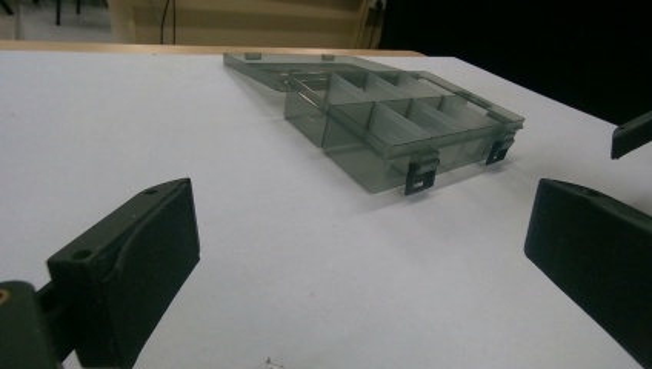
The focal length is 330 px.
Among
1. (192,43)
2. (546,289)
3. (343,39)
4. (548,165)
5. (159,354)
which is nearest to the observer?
(159,354)

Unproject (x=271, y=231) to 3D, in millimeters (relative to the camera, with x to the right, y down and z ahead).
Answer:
(-30, 27, 189)

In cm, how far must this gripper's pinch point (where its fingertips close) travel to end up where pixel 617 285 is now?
6.8

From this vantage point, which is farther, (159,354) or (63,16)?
(63,16)

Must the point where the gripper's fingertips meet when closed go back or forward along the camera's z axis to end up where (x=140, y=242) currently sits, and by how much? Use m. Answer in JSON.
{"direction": "back", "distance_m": 0.047}

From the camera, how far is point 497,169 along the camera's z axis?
1.018 feet

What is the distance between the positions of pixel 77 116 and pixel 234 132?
0.370 feet

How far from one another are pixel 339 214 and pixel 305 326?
82mm

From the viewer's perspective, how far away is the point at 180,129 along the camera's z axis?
10.09 inches

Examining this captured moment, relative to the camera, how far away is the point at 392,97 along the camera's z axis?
0.32m

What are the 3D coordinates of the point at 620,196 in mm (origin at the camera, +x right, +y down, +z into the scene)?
(285, 12, 318)

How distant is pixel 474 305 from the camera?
0.573ft

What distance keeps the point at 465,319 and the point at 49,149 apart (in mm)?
262

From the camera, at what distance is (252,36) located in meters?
1.58

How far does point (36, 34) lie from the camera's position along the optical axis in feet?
7.03

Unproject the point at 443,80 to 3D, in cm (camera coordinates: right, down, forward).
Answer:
(13.7, -11.8, 38.1)

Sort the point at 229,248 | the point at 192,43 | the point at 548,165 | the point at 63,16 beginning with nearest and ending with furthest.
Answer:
the point at 229,248 → the point at 548,165 → the point at 192,43 → the point at 63,16

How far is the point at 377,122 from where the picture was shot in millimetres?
276

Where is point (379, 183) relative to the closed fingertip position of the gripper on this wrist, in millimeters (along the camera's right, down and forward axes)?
(28, -7, 122)

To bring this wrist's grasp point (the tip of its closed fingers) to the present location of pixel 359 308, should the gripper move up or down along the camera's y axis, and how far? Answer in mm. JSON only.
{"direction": "down", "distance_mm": 53}

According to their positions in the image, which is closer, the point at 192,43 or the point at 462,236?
the point at 462,236

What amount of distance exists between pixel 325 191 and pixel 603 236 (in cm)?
17.0

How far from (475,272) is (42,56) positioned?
408 millimetres

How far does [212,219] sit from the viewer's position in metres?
0.19

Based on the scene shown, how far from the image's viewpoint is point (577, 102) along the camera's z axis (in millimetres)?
883

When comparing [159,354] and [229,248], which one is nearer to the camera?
[159,354]

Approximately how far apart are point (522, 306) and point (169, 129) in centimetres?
26.1
